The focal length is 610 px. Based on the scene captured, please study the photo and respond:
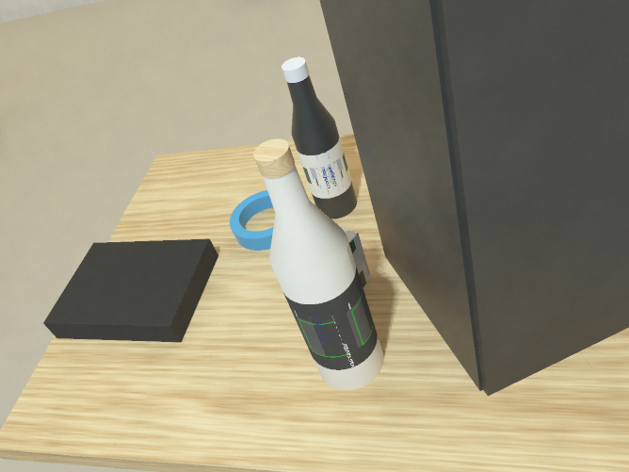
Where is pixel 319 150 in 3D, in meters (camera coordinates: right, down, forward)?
(0.007, -0.111, 0.795)

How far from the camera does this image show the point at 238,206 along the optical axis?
36.07 inches

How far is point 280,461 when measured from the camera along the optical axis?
626 mm

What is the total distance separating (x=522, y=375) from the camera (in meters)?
0.618

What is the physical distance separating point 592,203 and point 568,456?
23.7 centimetres

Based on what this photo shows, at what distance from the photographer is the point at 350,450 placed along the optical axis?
615 millimetres

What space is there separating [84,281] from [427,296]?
494 mm

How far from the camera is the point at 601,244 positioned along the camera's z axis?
0.532 m

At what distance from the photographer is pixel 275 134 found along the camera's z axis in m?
2.551

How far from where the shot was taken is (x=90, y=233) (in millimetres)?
2385

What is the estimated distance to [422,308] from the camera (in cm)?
71.9

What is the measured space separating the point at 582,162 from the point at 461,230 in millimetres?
101

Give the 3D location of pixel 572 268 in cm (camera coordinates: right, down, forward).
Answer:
(22.7, 2.8, 53.8)

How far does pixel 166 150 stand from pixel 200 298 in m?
1.980

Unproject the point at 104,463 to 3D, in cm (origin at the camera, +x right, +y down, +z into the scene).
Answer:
(-24.5, 26.4, 69.9)

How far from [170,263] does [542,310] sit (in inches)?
19.60

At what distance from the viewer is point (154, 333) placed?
78.0 cm
